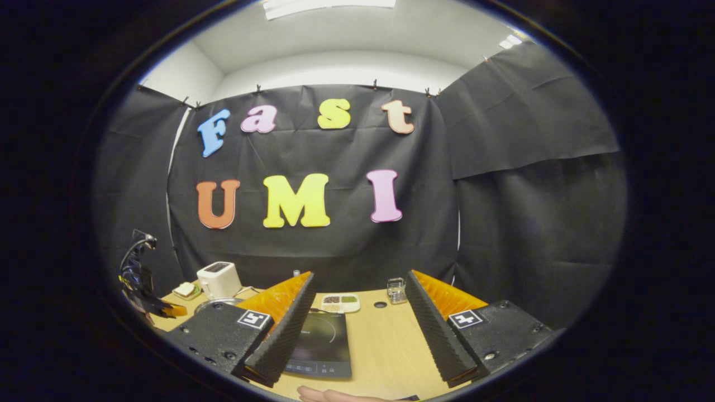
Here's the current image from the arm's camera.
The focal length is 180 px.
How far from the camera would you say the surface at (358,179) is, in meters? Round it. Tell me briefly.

Along the camera's viewing axis, the surface at (358,179) is 0.95 m out.

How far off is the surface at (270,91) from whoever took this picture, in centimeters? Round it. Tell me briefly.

From the lens, the surface at (270,91) is about 90 cm away.

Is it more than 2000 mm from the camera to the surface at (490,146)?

No

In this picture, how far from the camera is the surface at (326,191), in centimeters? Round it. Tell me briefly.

The surface at (326,191) appears at a camera distance of 93 cm.

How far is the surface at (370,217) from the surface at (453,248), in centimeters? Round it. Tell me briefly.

The distance from the surface at (370,217) to the surface at (453,248) is 55 cm.

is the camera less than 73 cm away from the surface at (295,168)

No

